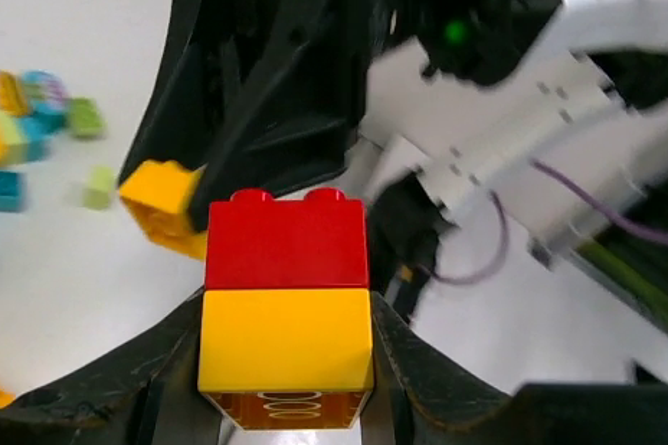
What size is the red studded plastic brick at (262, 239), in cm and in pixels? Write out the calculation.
Real size ~ 3.1 cm
Opposite edges: (207, 240), (364, 238)
Size in pixels = sqrt((364 - 207)**2 + (240 - 238)**2) = 157 px
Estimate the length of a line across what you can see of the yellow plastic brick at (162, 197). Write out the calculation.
Real size ~ 3.3 cm
Opposite edges: (162, 163), (162, 245)
Size in pixels = 245 - 163 = 82 px
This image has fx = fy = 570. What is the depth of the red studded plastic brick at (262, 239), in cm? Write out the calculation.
Depth = focal length * real size / size in pixels = 570 * 3.1 / 157 = 11.3 cm
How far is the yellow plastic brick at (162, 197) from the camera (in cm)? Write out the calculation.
Depth = focal length * real size / size in pixels = 570 * 3.3 / 82 = 22.9 cm
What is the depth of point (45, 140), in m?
0.556
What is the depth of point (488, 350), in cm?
72.8
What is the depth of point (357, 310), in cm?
10.6
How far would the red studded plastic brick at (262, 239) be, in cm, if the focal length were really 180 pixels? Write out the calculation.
Depth = focal length * real size / size in pixels = 180 * 3.1 / 157 = 3.6 cm
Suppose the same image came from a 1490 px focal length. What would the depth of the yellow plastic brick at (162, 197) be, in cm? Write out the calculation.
Depth = focal length * real size / size in pixels = 1490 * 3.3 / 82 = 60.0 cm
